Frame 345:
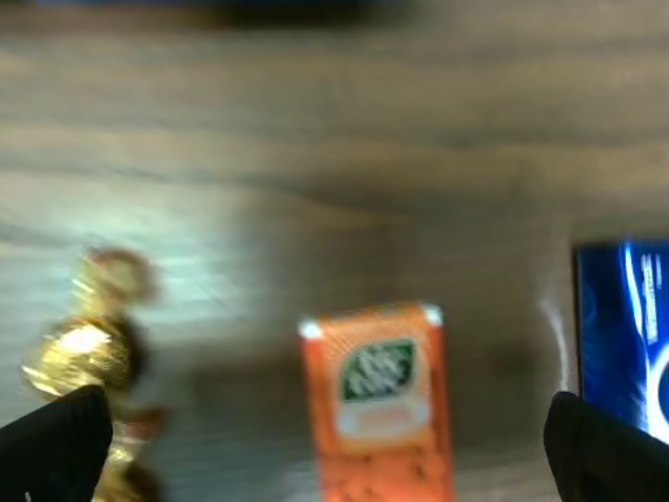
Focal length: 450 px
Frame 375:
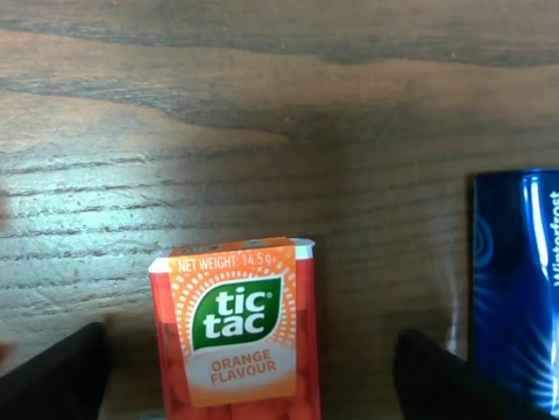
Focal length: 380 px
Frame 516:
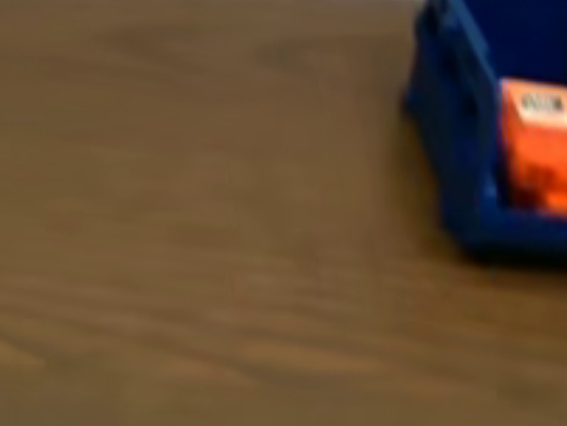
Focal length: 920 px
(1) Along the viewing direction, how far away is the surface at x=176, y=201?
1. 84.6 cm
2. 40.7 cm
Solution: 2.
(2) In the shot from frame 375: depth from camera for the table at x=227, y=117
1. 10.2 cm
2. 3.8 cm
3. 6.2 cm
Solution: 1.
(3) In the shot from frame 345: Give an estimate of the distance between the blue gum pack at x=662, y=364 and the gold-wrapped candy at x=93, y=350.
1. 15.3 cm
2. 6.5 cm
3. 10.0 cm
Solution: 1.
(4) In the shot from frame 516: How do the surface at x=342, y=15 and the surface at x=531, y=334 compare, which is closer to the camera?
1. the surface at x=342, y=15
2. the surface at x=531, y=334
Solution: 2.
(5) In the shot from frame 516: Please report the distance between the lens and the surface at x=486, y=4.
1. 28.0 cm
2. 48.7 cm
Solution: 2.
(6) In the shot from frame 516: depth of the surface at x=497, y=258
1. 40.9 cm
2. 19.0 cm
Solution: 1.
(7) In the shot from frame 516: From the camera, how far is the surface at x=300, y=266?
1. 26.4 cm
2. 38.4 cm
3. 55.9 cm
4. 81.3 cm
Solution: 2.
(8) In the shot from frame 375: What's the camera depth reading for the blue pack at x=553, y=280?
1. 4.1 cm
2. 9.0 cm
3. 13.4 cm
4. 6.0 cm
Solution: 2.
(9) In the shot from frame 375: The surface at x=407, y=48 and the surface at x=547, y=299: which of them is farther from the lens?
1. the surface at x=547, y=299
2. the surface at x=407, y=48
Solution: 2.
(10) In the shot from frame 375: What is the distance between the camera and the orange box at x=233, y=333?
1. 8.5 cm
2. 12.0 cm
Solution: 1.
